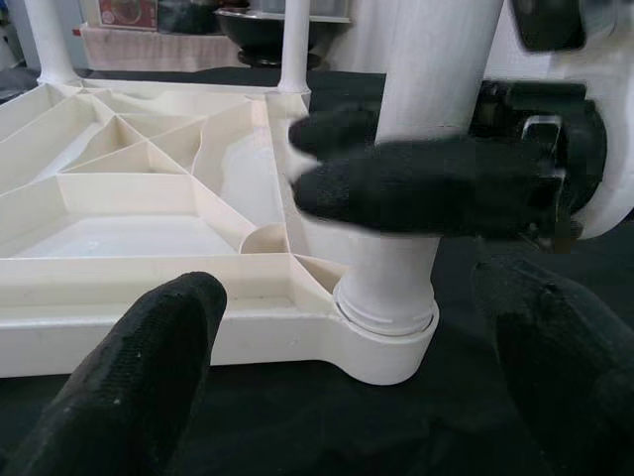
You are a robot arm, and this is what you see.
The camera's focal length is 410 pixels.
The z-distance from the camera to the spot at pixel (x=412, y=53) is 13.7cm.
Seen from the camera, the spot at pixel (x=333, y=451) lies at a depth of 16.9cm.
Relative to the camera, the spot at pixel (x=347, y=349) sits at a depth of 19.3cm.
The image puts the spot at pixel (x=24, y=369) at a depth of 16.7cm.
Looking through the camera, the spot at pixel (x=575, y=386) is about 6.6cm away.
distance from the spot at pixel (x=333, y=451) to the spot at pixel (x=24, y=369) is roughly 13.4cm
